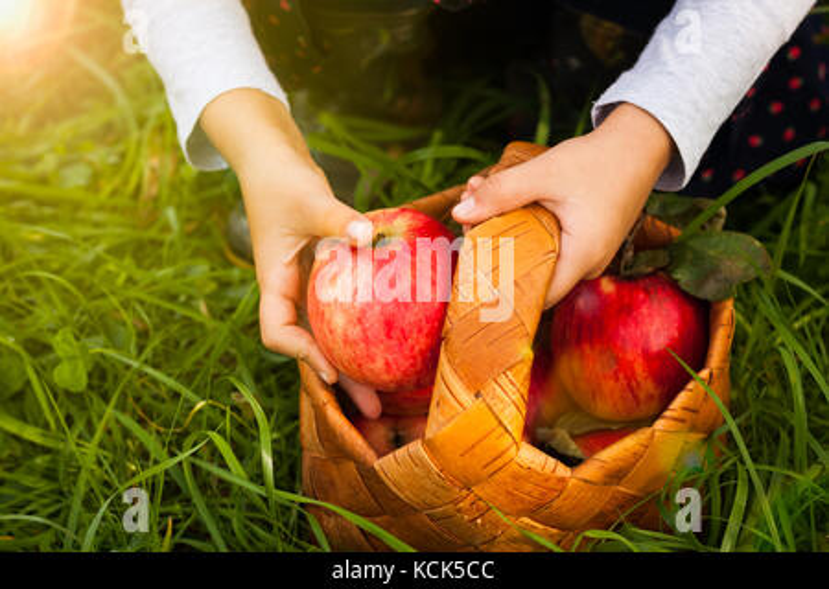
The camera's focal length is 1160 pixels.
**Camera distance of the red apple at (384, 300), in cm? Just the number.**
49.8

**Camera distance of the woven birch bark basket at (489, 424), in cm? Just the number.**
45.9

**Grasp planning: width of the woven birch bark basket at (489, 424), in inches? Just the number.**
7.7

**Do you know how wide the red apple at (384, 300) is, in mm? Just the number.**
79

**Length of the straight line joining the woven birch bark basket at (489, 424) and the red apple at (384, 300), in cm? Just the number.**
7.6

